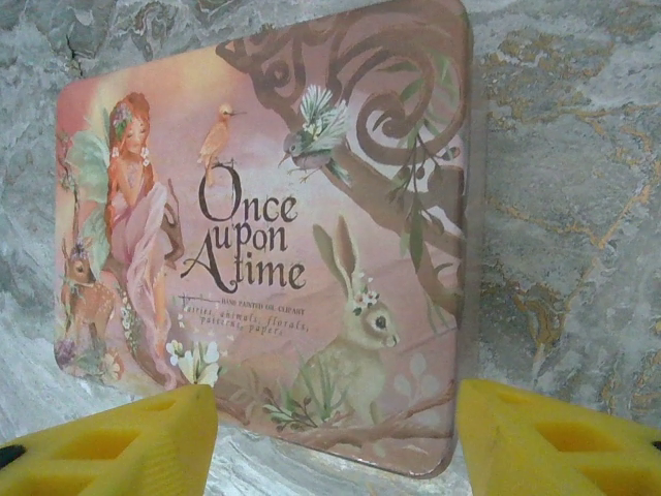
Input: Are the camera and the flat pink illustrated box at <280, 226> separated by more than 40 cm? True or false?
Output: False
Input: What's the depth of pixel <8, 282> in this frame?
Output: Roughly 44.3 cm
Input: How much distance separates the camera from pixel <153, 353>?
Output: Roughly 21.3 cm
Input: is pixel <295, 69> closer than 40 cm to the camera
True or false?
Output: True
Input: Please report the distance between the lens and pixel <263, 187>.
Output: Roughly 17.6 cm
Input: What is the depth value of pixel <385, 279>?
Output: Roughly 15.2 cm
